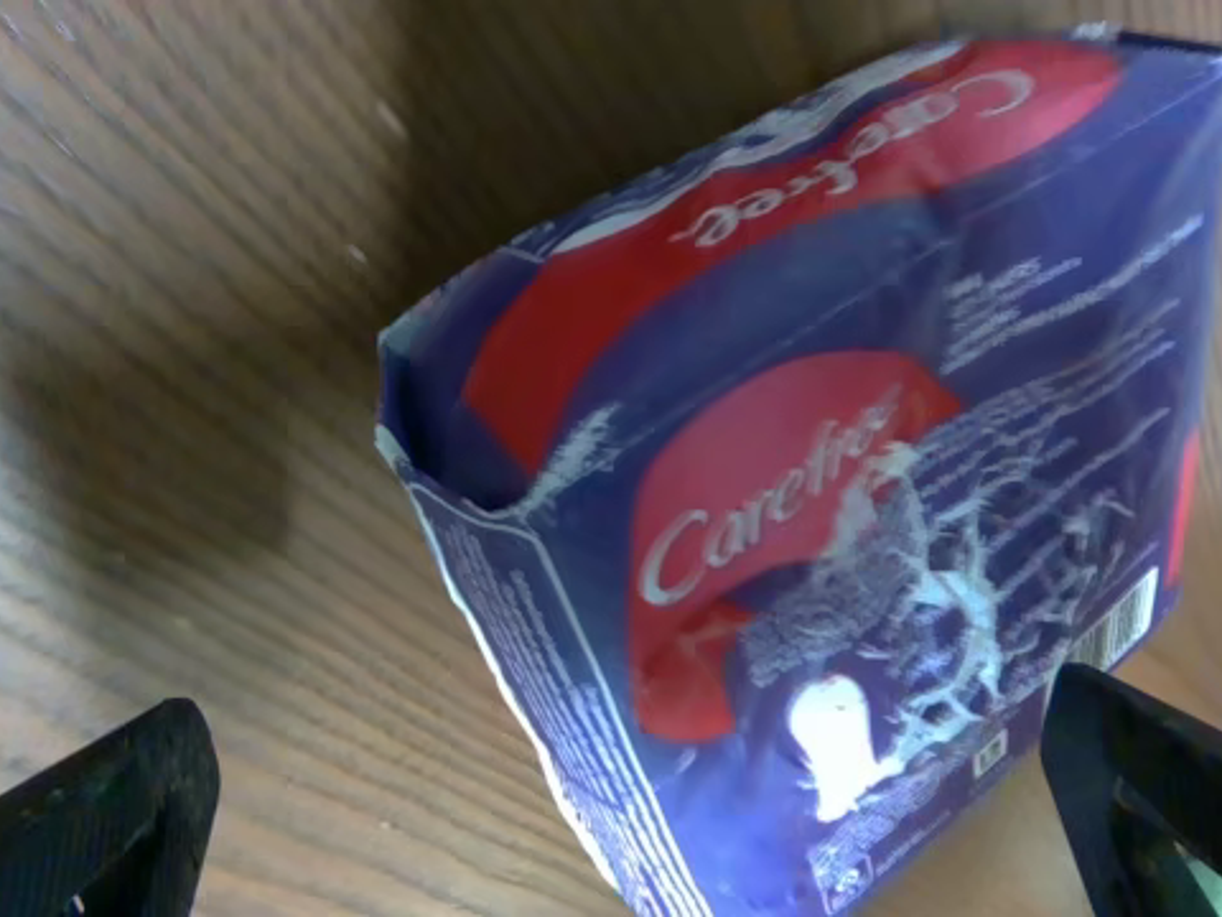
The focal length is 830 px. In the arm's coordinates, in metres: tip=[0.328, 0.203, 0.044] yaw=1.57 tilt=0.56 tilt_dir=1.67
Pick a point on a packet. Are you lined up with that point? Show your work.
Packet: at (793, 408)
Spot straight below the gripper: (604, 758)
Gap right in the picture ≈ 0.018 m
Gap up in the picture ≈ 0.041 m
Picture right, in the arm's axes = (cos(yaw), sin(yaw)) = (cos(1.57), sin(1.57)) = (0.001, 1.000)
Picture up, in the arm's axes = (-sin(yaw), cos(yaw)) = (-1.000, 0.001)
Move = gap right × picture right + gap up × picture up = 0.018 × (0.001, 1.000) + 0.041 × (-1.000, 0.001) = (-0.041, 0.018) m
Goal = tip + move = (0.328, 0.203) + (-0.041, 0.018) = (0.287, 0.221) m
Length of the move = √((-0.041)² + 0.018²) = 0.045 m
Lined up (within 0.02 m)? 0.045 ≥ 0.02, so no
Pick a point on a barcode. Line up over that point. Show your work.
Barcode: at (1118, 627)
Spot straight below the gripper: (604, 758)
Gap right in the picture ≈ 0.099 m
Gap up in the picture ≈ -0.012 m, after correcting for the viewing angle (in raw pixels, the point is above the landing spot)
Picture right, in the arm's axes = (cos(yaw), sin(yaw)) = (cos(1.57), sin(1.57)) = (0.001, 1.000)
Picture up, in the arm's axes = (-sin(yaw), cos(yaw)) = (-1.000, 0.001)
Move = gap right × picture right + gap up × picture up = 0.099 × (0.001, 1.000) + (-0.012) × (-1.000, 0.001) = (0.012, 0.099) m
Goal = tip + move = (0.328, 0.203) + (0.012, 0.099) = (0.340, 0.302) m
Length of the move = √(0.012² + 0.099²) = 0.100 m
Lined up to begin with (within 0.02 m)? 0.100 ≥ 0.02, so no
